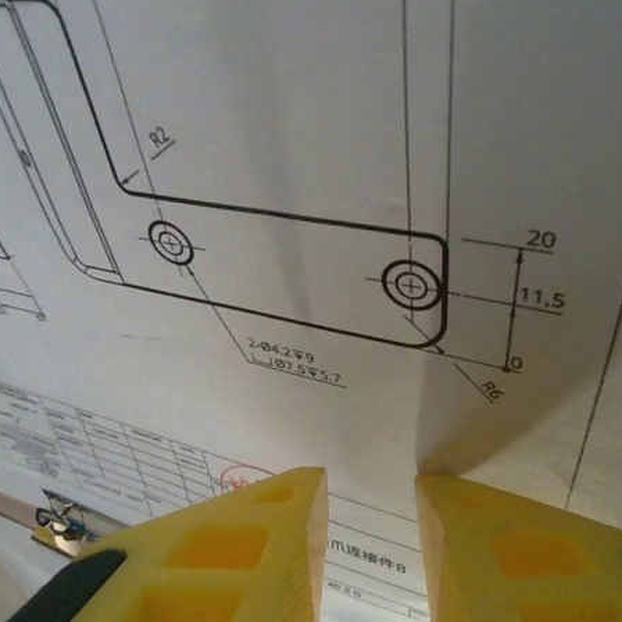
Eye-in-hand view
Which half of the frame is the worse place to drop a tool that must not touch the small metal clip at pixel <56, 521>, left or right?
Left
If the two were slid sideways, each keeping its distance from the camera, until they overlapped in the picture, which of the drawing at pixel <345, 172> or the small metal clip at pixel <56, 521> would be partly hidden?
The small metal clip
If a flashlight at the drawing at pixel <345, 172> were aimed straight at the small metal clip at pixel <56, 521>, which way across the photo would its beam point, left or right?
Left
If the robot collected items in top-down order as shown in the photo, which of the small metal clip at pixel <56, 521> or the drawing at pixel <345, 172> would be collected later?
The small metal clip
